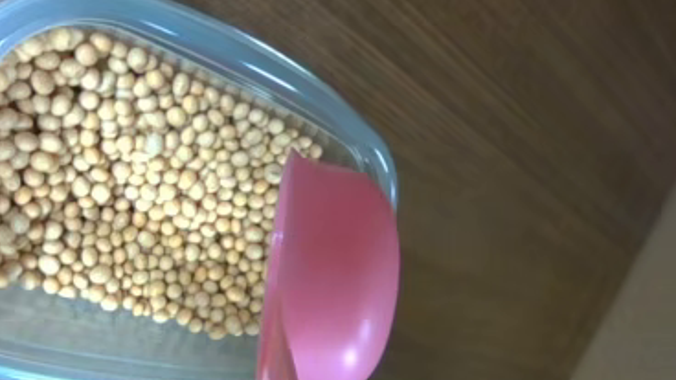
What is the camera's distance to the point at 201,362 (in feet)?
0.715

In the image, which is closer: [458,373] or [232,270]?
[232,270]

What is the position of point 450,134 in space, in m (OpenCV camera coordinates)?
(0.065, -0.031, 0.354)

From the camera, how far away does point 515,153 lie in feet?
1.301

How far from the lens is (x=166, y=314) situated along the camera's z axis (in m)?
0.222

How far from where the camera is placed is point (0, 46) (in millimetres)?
141

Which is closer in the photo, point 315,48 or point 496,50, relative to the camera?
point 315,48

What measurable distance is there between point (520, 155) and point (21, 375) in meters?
0.326

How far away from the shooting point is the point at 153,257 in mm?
222

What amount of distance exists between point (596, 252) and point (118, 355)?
42.7cm

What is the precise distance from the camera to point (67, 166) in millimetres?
192

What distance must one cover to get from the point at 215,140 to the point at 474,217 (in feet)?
0.727

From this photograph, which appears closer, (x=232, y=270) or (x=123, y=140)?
(x=123, y=140)

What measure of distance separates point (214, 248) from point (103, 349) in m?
0.058

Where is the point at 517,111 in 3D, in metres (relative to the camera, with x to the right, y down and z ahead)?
(0.111, -0.048, 0.384)

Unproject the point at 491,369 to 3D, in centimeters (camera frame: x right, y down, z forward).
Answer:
(12.1, 14.3, 46.9)

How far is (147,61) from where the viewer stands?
188mm

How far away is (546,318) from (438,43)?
0.907 ft

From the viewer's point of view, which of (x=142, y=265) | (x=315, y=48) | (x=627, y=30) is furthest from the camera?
(x=627, y=30)

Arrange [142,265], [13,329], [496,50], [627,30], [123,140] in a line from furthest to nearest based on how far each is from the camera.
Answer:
1. [627,30]
2. [496,50]
3. [142,265]
4. [123,140]
5. [13,329]

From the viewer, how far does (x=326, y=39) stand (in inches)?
11.12

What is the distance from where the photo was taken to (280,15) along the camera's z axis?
264 mm

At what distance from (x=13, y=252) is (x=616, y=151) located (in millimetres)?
432
